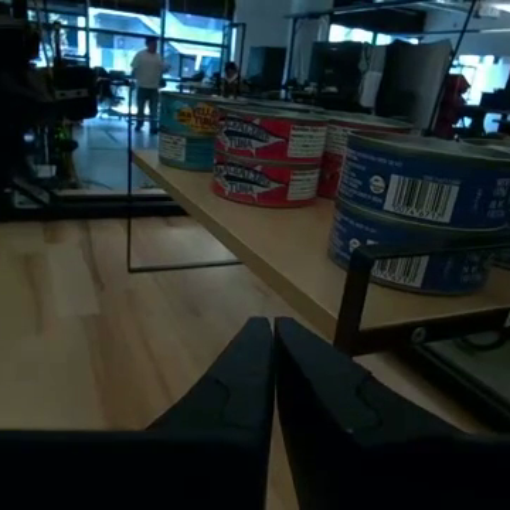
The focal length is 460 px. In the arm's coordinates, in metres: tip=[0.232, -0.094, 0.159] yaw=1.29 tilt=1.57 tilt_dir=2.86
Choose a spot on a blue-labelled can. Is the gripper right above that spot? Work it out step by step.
Blue-labelled can: at (438, 183)
Spot straight below the gripper: below the image
Gap right in the image ≈ 0.079 m
Gap up in the image ≈ 0.102 m
Image right, in the arm's axes = (cos(yaw), sin(yaw)) = (cos(1.29), sin(1.29)) = (0.277, 0.961)
Image up, in the arm's axes = (-sin(yaw), cos(yaw)) = (-0.961, 0.277)
Move = gap right · image right + gap up · image up = 0.079 · (0.277, 0.961) + 0.102 · (-0.961, 0.277) = (-0.076, 0.104) m
Target = tip + move = (0.232, -0.094) + (-0.076, 0.104) = (0.156, 0.010) m
Length of the move = √((-0.076)² + 0.104²) = 0.129 m
Lined up (within 0.02 m)? 0.129 ≥ 0.02, so no
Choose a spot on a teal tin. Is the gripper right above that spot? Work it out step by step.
Teal tin: at (186, 149)
Spot straight below the gripper: below the image
Gap right in the image ≈ -0.049 m
Gap up in the image ≈ 0.336 m
Image right, in the arm's axes = (cos(yaw), sin(yaw)) = (cos(1.29), sin(1.29)) = (0.277, 0.961)
Image up, in the arm's axes = (-sin(yaw), cos(yaw)) = (-0.961, 0.277)
Move = gap right · image right + gap up · image up = -0.049 · (0.277, 0.961) + 0.336 · (-0.961, 0.277) = (-0.336, 0.046) m
Target = tip + move = (0.232, -0.094) + (-0.336, 0.046) = (-0.104, -0.048) m
Length of the move = √((-0.336)² + 0.046²) = 0.339 m
Lined up (within 0.02 m)? 0.339 ≥ 0.02, so no
